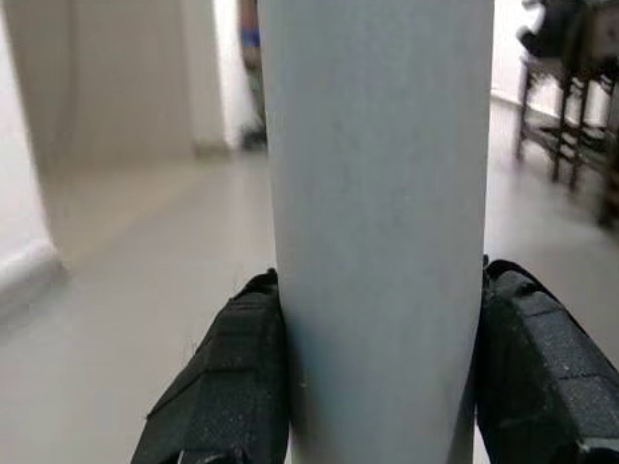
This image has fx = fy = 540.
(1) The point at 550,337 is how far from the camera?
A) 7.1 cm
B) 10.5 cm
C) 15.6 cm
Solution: A)
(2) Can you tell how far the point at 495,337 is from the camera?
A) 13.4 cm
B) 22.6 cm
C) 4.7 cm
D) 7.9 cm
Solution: D)
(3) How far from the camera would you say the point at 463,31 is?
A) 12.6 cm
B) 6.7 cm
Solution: B)
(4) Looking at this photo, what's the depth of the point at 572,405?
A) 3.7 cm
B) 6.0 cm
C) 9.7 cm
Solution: B)
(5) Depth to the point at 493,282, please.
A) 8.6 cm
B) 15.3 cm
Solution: A)
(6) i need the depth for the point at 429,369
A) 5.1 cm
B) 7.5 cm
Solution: B)
